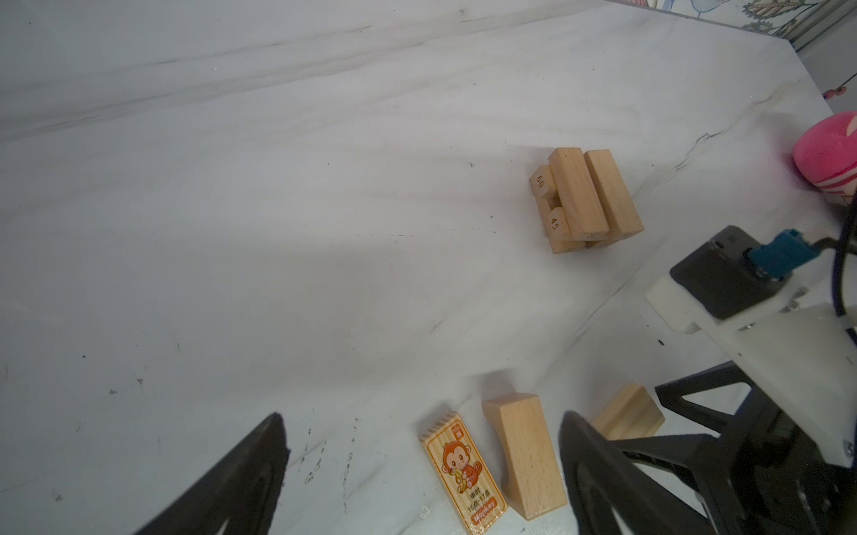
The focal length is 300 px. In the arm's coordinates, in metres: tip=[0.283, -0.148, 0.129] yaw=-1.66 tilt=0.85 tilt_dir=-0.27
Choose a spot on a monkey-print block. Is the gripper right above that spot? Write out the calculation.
Monkey-print block: at (447, 442)
Where the gripper would land: (384, 407)
Gap right in the image ~ 0.039 m
Gap up in the image ~ -0.020 m
Image right, in the arm's axes = (cos(yaw), sin(yaw)) = (cos(-1.66), sin(-1.66)) = (-0.089, -0.996)
Image up, in the arm's axes = (-sin(yaw), cos(yaw)) = (0.996, -0.089)
Move = gap right * image right + gap up * image up = 0.039 * (-0.089, -0.996) + (-0.020) * (0.996, -0.089) = (-0.023, -0.037) m
Target = tip + move = (0.283, -0.148) + (-0.023, -0.037) = (0.260, -0.185) m
Length of the move = sqrt((-0.023)**2 + (-0.037)**2) = 0.044 m
Lined up (within 0.02 m)? 0.044 >= 0.02, so no
